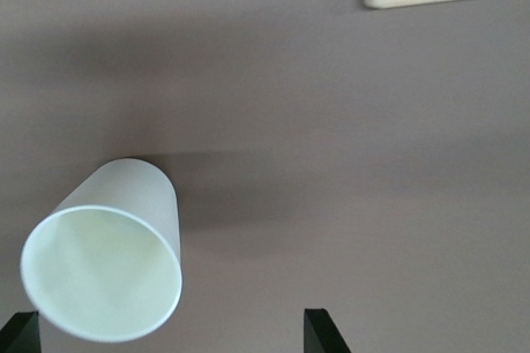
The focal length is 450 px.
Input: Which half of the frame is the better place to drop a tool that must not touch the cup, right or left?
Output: Right
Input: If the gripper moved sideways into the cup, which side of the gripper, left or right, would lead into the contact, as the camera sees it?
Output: Left
